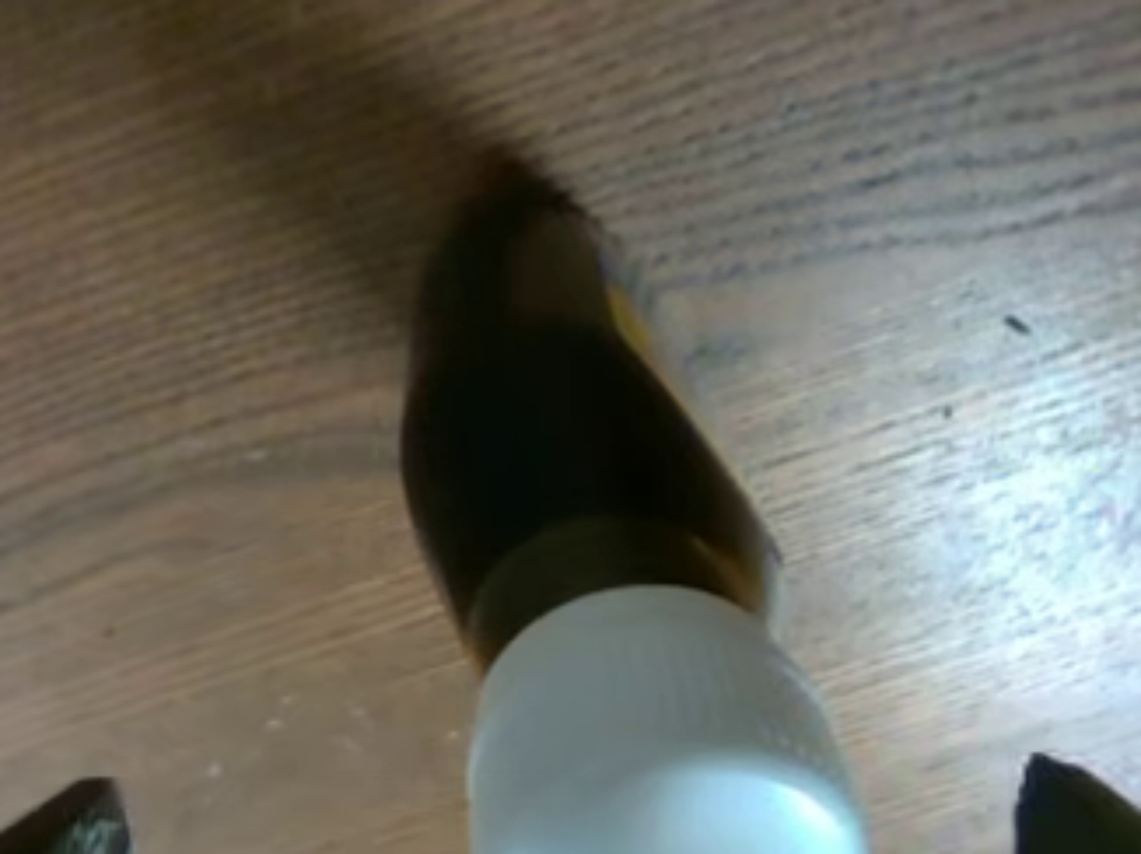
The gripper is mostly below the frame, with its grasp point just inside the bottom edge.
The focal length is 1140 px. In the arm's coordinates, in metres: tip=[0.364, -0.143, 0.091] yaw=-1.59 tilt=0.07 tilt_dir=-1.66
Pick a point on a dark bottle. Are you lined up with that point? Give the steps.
Dark bottle: pixel (666, 838)
Spot straight below the gripper: (526, 843)
Error right in the picture ≈ 0.010 m
Error up in the picture ≈ 0.012 m
Picture right, in the arm's axes = (cos(yaw), sin(yaw)) = (cos(-1.59), sin(-1.59)) = (-0.019, -1.000)
Picture up, in the arm's axes = (-sin(yaw), cos(yaw)) = (1.000, -0.019)
Move = error right × picture right + error up × picture up = 0.010 × (-0.019, -1.000) + 0.012 × (1.000, -0.019) = (0.012, -0.010) m
Goal = tip + move = (0.364, -0.143) + (0.012, -0.010) = (0.376, -0.153) m
Length of the move = √(0.012² + (-0.010)²) = 0.016 m
Lined up (within 0.02 m)? 0.016 < 0.02, so yes
